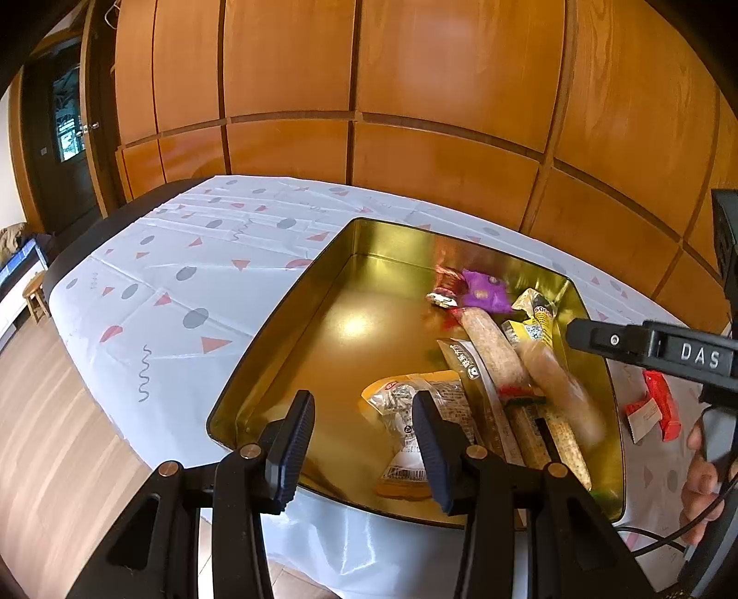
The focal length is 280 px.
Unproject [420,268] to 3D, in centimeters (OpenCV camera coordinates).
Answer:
(6.9, -6.4, 33.6)

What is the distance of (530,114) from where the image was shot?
1.083 ft

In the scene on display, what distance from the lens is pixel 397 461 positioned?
0.531ft

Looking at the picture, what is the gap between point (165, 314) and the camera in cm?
26.9

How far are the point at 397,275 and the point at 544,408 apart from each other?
0.704 feet

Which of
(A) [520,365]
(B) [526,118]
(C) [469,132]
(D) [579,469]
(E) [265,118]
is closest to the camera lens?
(D) [579,469]

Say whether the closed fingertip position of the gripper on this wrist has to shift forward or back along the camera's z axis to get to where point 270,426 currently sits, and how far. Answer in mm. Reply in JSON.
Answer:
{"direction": "back", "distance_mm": 39}

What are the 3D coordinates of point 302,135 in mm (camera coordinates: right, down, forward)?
(-137, -418, 528)

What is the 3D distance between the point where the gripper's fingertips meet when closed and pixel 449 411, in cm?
8.0

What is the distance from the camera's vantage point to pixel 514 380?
7.89 inches

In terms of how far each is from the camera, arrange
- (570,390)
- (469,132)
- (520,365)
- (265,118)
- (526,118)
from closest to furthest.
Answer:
(570,390), (520,365), (526,118), (469,132), (265,118)

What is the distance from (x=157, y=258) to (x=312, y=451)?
384mm

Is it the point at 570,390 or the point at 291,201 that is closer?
the point at 570,390

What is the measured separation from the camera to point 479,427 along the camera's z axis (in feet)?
0.59

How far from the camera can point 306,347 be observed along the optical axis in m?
0.24

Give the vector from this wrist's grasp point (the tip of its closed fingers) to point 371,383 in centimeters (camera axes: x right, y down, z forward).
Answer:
(0.6, 1.5, 9.3)

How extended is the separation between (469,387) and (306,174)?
0.60m

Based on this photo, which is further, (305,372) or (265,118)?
(265,118)

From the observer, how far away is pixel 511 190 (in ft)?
1.46

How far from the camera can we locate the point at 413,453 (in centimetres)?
15.8

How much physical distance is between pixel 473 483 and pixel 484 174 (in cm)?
53.9

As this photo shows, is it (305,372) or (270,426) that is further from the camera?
(305,372)

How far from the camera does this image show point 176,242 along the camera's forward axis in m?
0.38

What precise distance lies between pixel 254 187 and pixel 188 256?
27.7 centimetres

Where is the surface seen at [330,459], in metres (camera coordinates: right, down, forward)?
(-0.022, 0.094, 0.177)

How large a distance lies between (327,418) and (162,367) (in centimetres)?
16.9

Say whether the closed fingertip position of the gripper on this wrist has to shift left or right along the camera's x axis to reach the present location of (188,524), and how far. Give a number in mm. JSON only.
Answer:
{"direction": "left", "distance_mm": 47}
